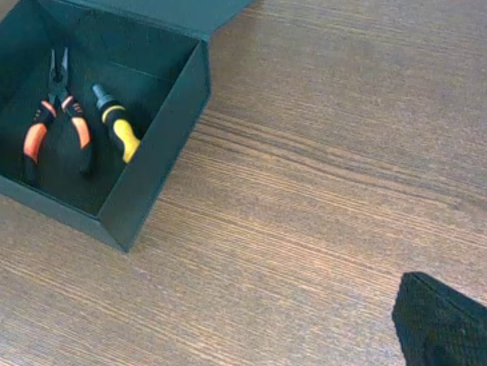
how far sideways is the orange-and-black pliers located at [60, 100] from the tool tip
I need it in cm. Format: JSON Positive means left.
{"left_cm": 13.1}

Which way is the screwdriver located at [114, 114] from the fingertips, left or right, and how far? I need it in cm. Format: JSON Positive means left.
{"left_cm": 7.0}

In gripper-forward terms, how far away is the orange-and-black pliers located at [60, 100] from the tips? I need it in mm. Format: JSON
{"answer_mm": 347}

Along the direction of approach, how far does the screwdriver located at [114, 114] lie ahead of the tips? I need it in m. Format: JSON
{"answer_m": 0.310}

